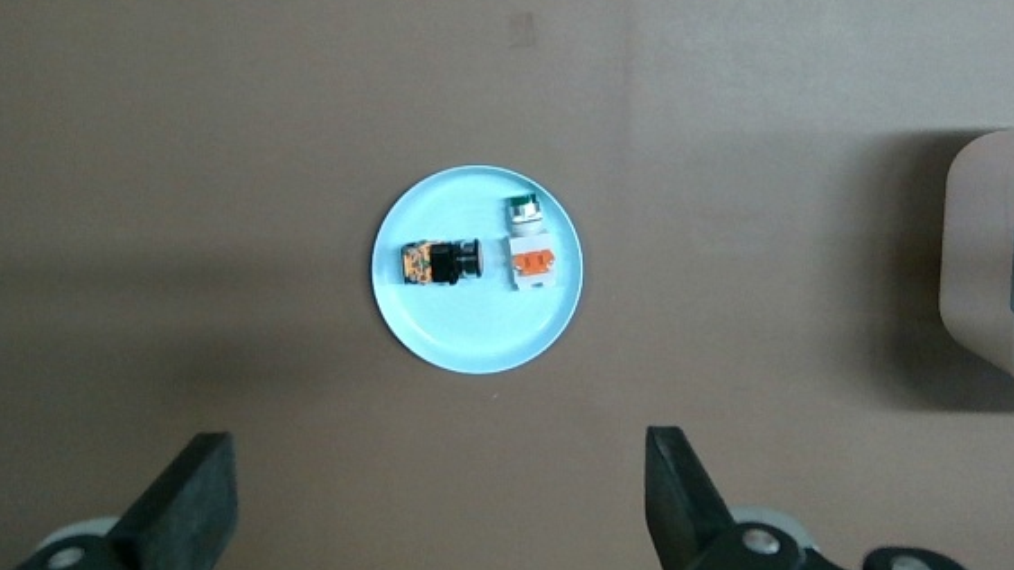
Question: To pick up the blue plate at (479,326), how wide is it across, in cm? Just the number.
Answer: 18.5

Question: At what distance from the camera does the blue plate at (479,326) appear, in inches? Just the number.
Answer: 24.8

